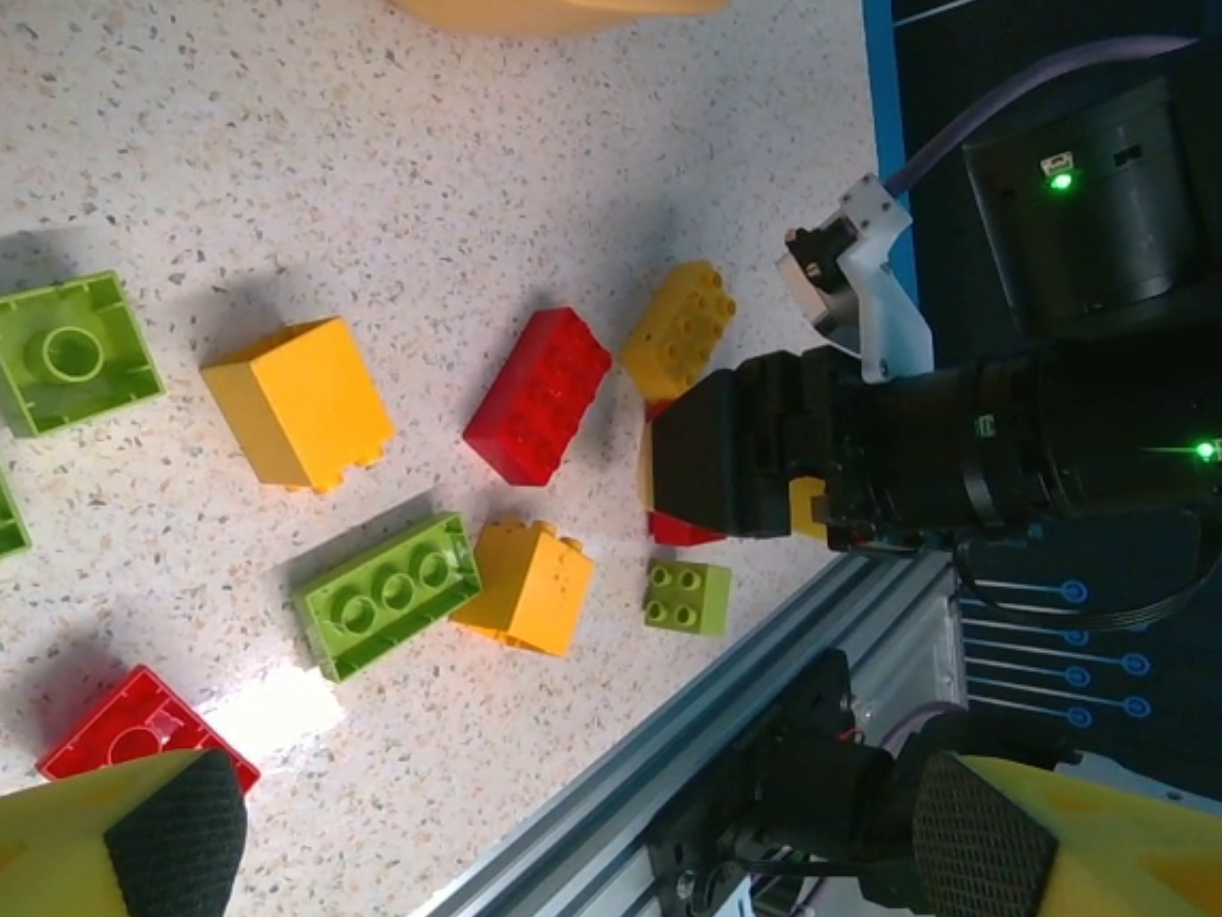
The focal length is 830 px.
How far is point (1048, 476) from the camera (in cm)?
25.2
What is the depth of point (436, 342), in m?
0.30
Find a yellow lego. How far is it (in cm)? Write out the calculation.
Location: (301, 401)
Endpoints: (240, 442), (370, 377)
Size in pixels = sqrt((370 - 240)^2 + (442 - 377)^2) = 145 px
Actual size: about 4.2 cm
Distance from the camera = focal length * actual size / size in pixels = 830 * 4.2 / 145 = 24.0 cm
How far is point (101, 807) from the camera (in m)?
0.07
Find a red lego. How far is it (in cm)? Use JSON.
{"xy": [542, 393], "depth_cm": 30.8}
